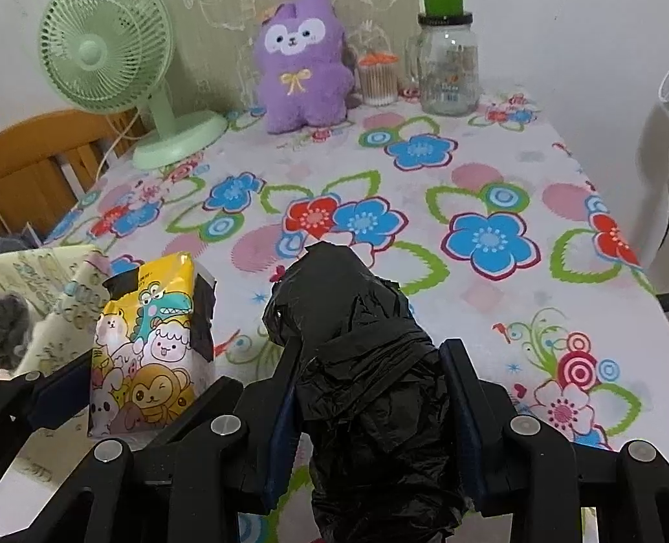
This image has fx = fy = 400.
Between the black bag roll at 372,388 and point 247,165, the nearer to the camera turns out to be the black bag roll at 372,388.
Between point 434,384 and point 405,31, the nearer to the camera turns out to be point 434,384.
Between point 633,434 and point 580,25, the nearer to the camera turns out to be point 633,434.
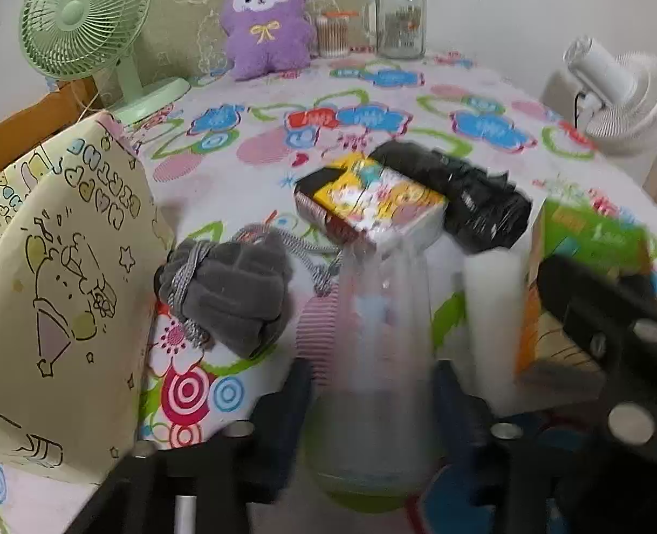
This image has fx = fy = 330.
Between the yellow cartoon-printed tissue pack at 371,201 and point 546,330, the nearer to the camera turns out to be point 546,330.
Between point 544,234 and the grey drawstring pouch at 228,293, the nearer to the camera turns out to be point 544,234.
Between point 473,307 and point 488,139, the nearer to the camera turns out to be point 473,307.
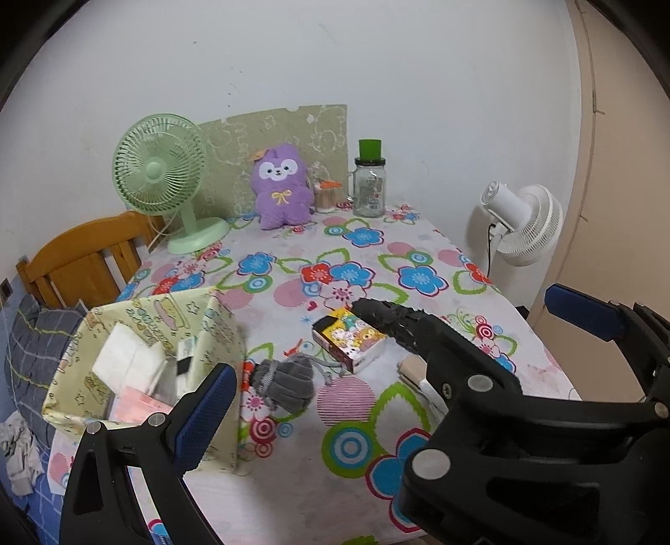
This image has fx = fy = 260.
Between the grey drawstring pouch at 289,380 and the green desk fan at 163,176, the nearer to the camera turns out to be the grey drawstring pouch.
Between the toothpick holder at 325,197 and the yellow fabric storage box at 143,356, the nearer to the camera turns out to be the yellow fabric storage box.
Between point 207,230 and point 220,200, the nearer to the camera turns out to be point 207,230.
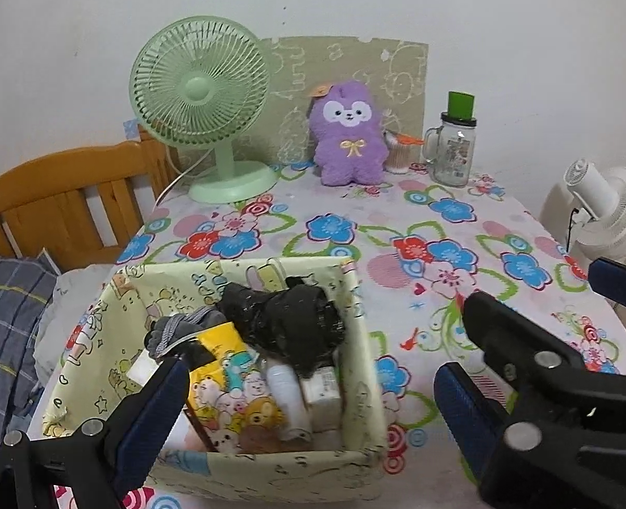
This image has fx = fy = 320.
Between the green lid at 460,105 and the green desk fan at 203,101, the nearer to the camera turns out to be the green desk fan.
Between point 421,199 and the wooden headboard at 62,200, the nearer to the camera turns out to be point 421,199.
Between the yellow cartoon packet at 229,377 and the pale yellow cartoon-print fabric basket at 255,268, the nearer to the camera turns out to be the yellow cartoon packet.
